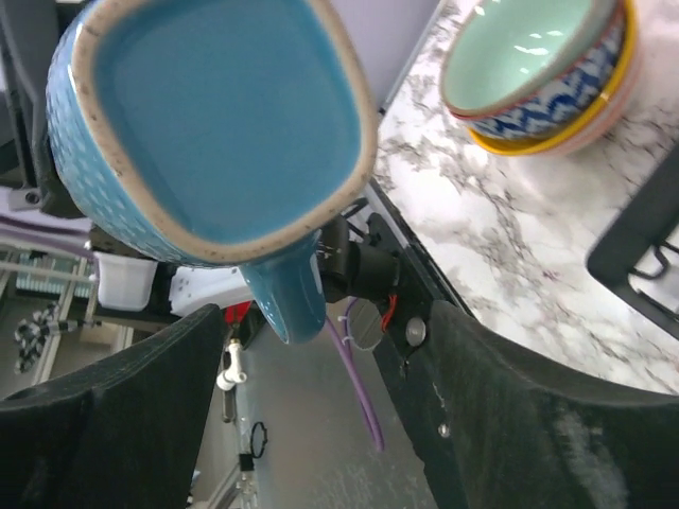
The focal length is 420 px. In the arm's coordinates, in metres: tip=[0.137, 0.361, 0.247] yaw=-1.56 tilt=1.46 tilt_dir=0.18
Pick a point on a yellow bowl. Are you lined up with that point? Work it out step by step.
Yellow bowl: pixel (503, 147)
Spot straight below the gripper: (642, 379)
Offset right in the image ≈ -0.004 m
Offset up in the image ≈ 0.156 m
Image right, in the arm's axes = (cos(yaw), sin(yaw)) = (cos(-1.56), sin(-1.56)) = (0.011, -1.000)
Image up, in the arm's axes = (-sin(yaw), cos(yaw)) = (1.000, 0.011)
Move = offset right × image right + offset up × image up = -0.004 × (0.011, -1.000) + 0.156 × (1.000, 0.011) = (0.156, 0.006) m
Target = tip + move = (0.137, 0.361) + (0.156, 0.006) = (0.293, 0.367) m
Length of the move = √(0.156² + 0.006²) = 0.156 m
Lined up (within 0.02 m)? 0.156 ≥ 0.02, so no
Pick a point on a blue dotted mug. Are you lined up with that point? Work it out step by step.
Blue dotted mug: pixel (213, 122)
Spot straight below the gripper: (642, 379)
Offset right in the image ≈ 0.059 m (measured in the arm's xy plane; from this camera angle, the point appears left of the landing spot)
Offset up in the image ≈ 0.007 m
Image right, in the arm's axes = (cos(yaw), sin(yaw)) = (cos(-1.56), sin(-1.56)) = (0.011, -1.000)
Image up, in the arm's axes = (-sin(yaw), cos(yaw)) = (1.000, 0.011)
Move = offset right × image right + offset up × image up = 0.059 × (0.011, -1.000) + 0.007 × (1.000, 0.011) = (0.008, -0.059) m
Target = tip + move = (0.137, 0.361) + (0.008, -0.059) = (0.145, 0.302) m
Length of the move = √(0.008² + (-0.059)²) = 0.060 m
Lined up (within 0.02 m)? 0.060 ≥ 0.02, so no
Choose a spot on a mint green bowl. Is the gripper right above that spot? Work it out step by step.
Mint green bowl: pixel (512, 45)
Spot straight below the gripper: (642, 379)
Offset right in the image ≈ 0.030 m (measured in the arm's xy plane; from this camera angle, the point appears left of the landing spot)
Offset up in the image ≈ 0.222 m
Image right, in the arm's axes = (cos(yaw), sin(yaw)) = (cos(-1.56), sin(-1.56)) = (0.011, -1.000)
Image up, in the arm's axes = (-sin(yaw), cos(yaw)) = (1.000, 0.011)
Move = offset right × image right + offset up × image up = 0.030 × (0.011, -1.000) + 0.222 × (1.000, 0.011) = (0.222, -0.028) m
Target = tip + move = (0.137, 0.361) + (0.222, -0.028) = (0.359, 0.333) m
Length of the move = √(0.222² + (-0.028)²) = 0.224 m
Lined up (within 0.02 m)? 0.224 ≥ 0.02, so no
